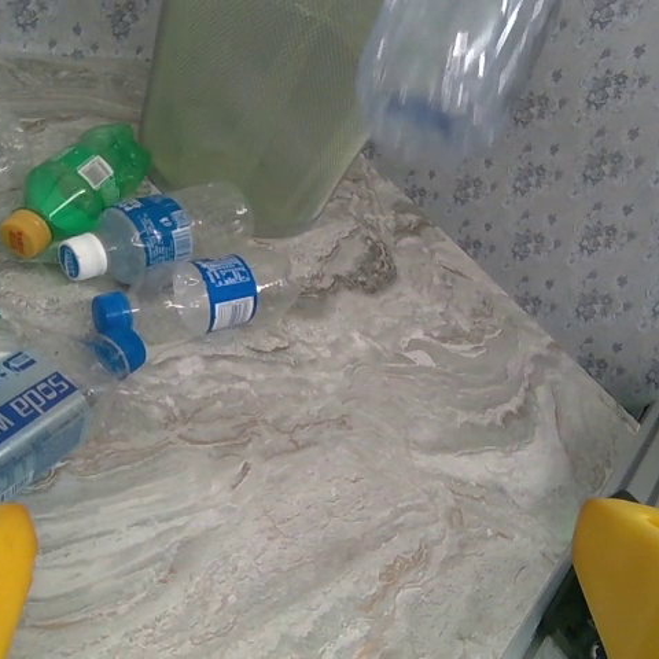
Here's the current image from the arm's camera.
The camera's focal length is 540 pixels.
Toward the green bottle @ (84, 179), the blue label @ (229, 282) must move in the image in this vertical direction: up.
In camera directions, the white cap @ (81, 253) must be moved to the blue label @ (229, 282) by 9.9 cm to the right, 1.8 cm down and 2.5 cm forward.
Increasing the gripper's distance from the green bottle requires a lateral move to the right.
